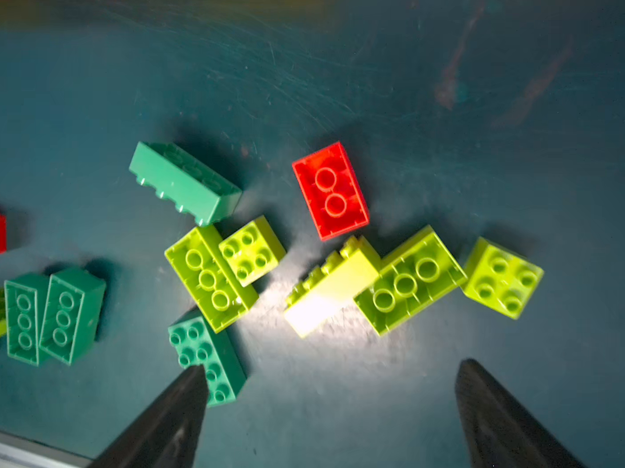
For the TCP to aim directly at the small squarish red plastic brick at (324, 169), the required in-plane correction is 0 cm to the left and 3 cm up.
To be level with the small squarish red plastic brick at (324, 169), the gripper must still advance 11 cm.
